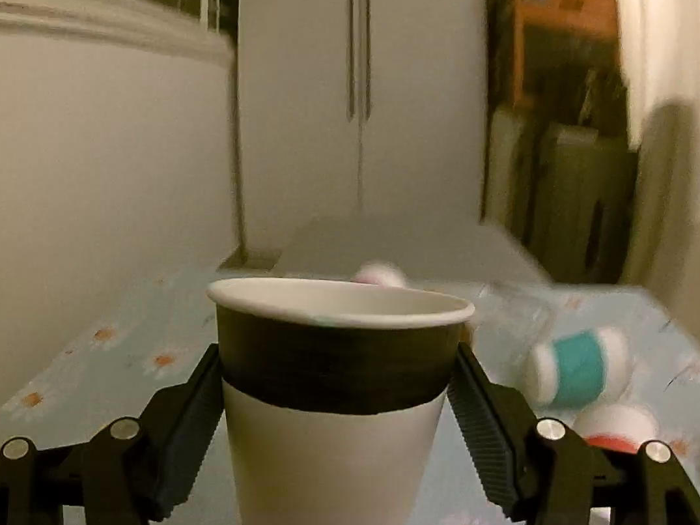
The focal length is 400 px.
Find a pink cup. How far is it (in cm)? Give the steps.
Pixel: (380, 273)
Opposite edges: (358, 271), (406, 279)
Apparent size = √((406 - 358)² + (279 - 271)²) = 49 px
True size ≈ 5.4 cm
Depth = focal length × true size / apparent size = 400 × 5.4 / 49 = 44.1 cm
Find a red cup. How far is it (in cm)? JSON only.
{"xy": [619, 426], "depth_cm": 19.4}
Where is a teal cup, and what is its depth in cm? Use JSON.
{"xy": [577, 366], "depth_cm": 28.5}
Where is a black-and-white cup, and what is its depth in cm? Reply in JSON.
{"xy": [338, 428], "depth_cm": 7.9}
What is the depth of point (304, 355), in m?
0.078
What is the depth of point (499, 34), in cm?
123.5
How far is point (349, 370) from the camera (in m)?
0.078
